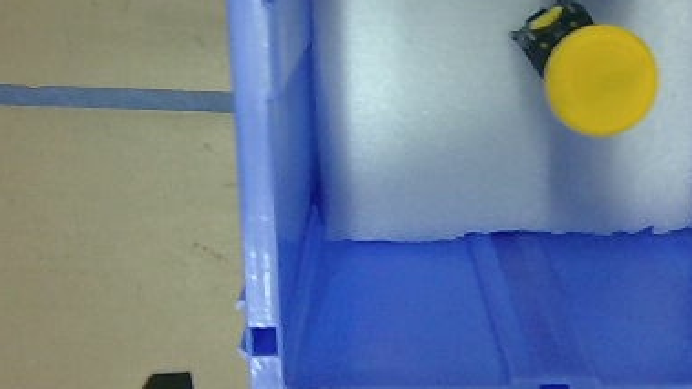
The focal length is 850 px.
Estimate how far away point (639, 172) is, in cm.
37.2
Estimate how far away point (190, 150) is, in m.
0.40
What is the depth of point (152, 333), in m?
0.42
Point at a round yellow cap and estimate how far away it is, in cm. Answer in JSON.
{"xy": [601, 81], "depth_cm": 28.3}
